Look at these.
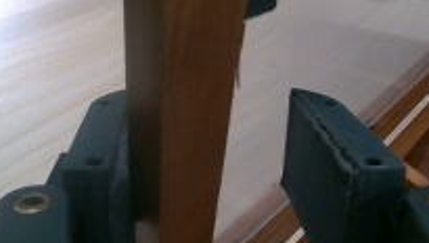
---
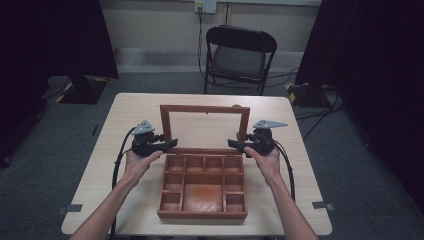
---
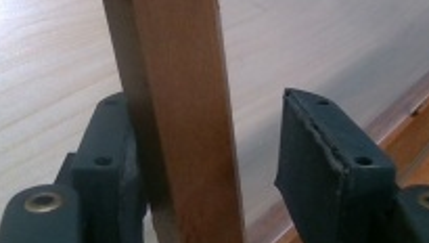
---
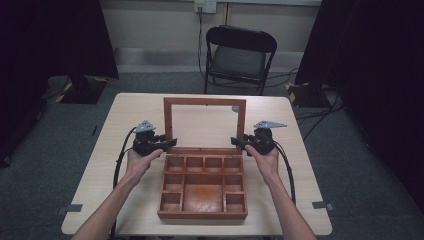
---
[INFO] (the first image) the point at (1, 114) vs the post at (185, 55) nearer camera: the post at (185, 55)
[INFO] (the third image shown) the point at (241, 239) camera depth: 10 cm
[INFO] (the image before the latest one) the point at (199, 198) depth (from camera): 8 cm
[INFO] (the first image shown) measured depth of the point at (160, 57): 6 cm
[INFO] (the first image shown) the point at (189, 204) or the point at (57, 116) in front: the point at (189, 204)
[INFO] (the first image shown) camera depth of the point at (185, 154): 7 cm
